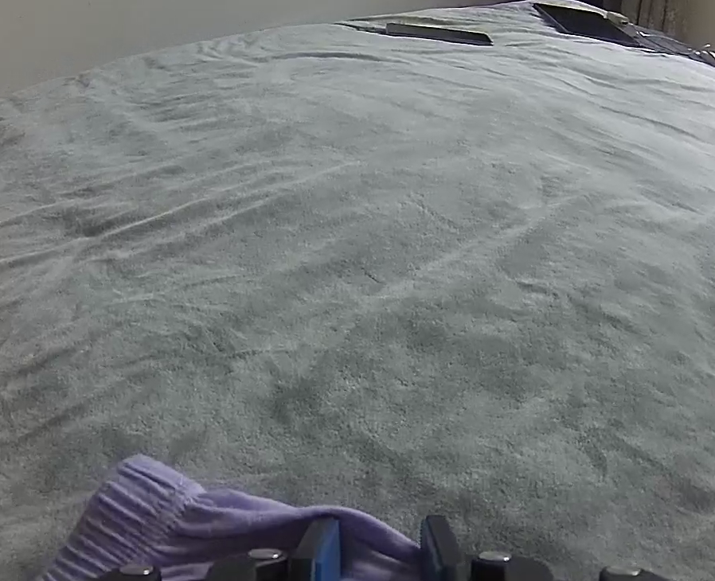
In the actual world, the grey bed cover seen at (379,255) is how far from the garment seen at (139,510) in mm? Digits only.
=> 181
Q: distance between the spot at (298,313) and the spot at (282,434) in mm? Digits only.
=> 68
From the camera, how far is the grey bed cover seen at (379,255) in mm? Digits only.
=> 292
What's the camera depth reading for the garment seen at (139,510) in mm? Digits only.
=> 141
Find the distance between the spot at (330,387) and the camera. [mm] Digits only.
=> 216
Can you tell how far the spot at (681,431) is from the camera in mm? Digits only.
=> 192
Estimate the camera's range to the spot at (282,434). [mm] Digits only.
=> 197
